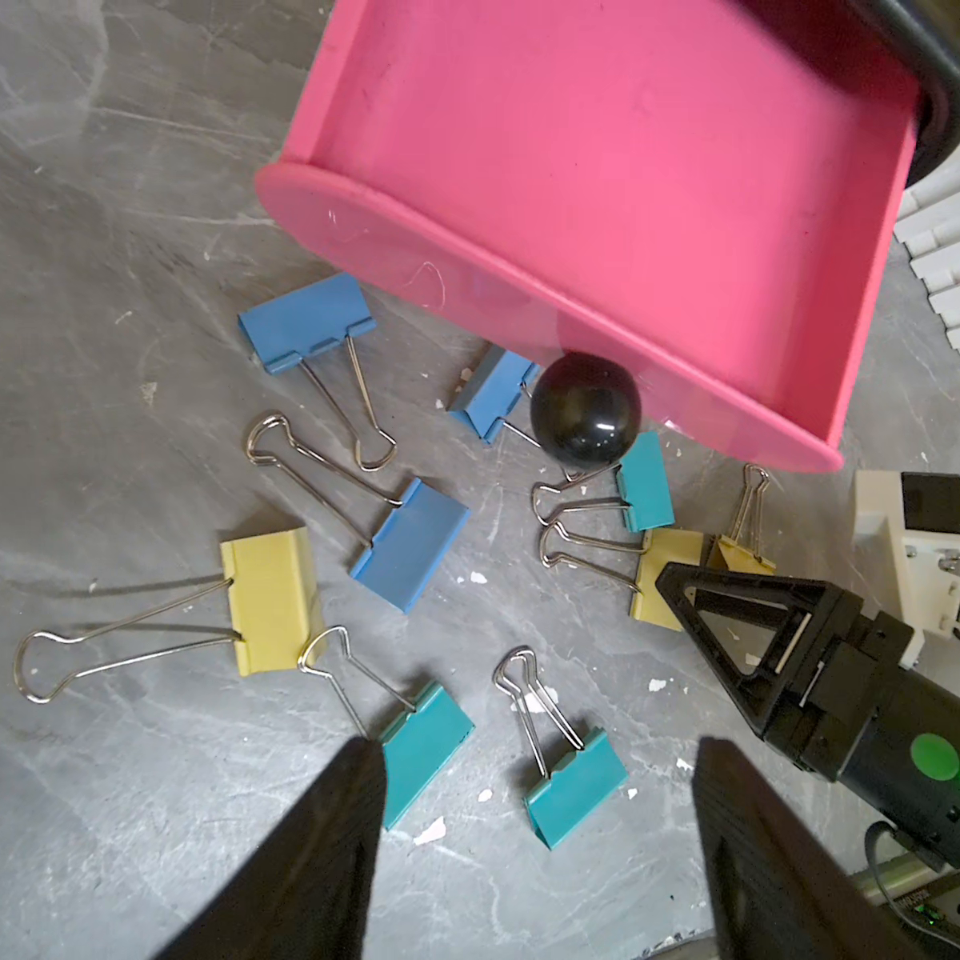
Input: Camera view: the open pink drawer seen at (591, 166) left or right of the gripper?
Output: right
Input: Looking at this wrist-camera photo, should the end effector go up or down to be pointed right at the teal clip seen at (578, 789)?
Output: down
Input: up or down, end-effector frame, gripper line to the open pink drawer seen at (591, 166), how far
Answer in centimetres. Leave out the unit. Positive means down.
Output: -9.1
